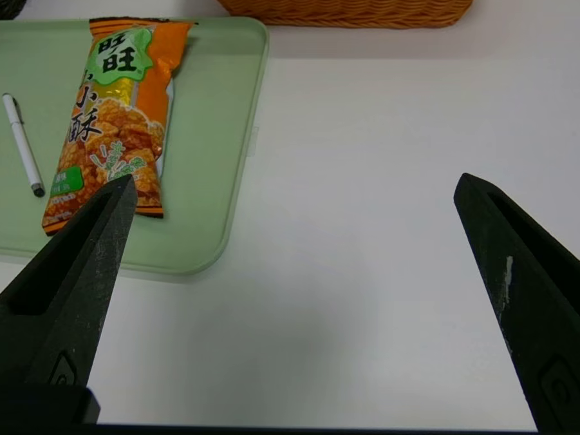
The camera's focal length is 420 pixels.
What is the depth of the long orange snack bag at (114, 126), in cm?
31.1
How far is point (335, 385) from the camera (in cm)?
25.2
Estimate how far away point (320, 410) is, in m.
0.247
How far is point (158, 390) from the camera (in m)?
0.265
